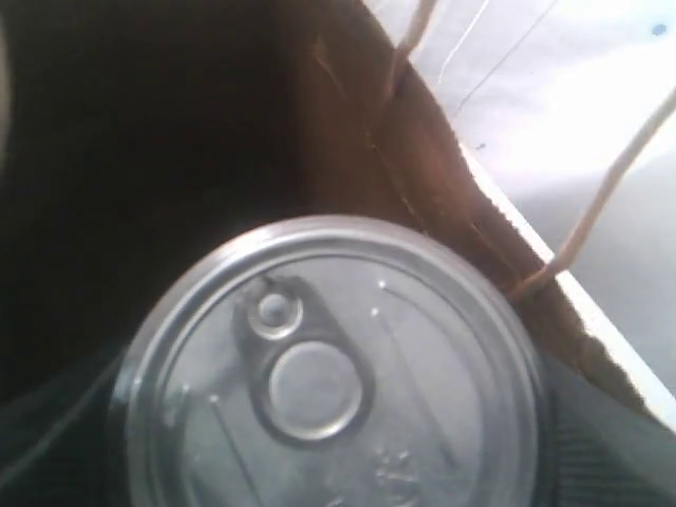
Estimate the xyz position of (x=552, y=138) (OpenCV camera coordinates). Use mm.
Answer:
(213, -90, 519)

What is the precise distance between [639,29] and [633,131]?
0.086 m

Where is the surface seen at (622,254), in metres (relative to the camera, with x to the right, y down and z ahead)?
(0.280, 0.024, 0.516)

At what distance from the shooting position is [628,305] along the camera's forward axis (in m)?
0.493

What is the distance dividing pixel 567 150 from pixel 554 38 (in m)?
0.107

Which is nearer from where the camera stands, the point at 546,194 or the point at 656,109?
the point at 656,109

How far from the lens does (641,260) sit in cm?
50.9

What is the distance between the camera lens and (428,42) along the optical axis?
0.578 m

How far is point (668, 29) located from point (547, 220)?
201 mm

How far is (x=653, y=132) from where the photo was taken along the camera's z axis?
1.456ft

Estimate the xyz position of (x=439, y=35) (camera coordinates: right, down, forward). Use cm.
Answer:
(11.0, -20.9, 56.3)

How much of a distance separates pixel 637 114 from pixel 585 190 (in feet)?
0.303

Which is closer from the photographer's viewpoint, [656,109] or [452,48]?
[656,109]

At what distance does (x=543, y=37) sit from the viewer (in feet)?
1.565

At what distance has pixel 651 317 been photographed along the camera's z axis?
49.4cm

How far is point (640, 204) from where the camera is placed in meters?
0.482

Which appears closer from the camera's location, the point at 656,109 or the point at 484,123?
the point at 656,109

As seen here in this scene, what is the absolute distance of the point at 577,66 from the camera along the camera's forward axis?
18.37 inches

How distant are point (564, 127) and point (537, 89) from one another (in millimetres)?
45

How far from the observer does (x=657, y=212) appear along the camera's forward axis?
1.557 feet

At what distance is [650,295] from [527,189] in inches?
5.96
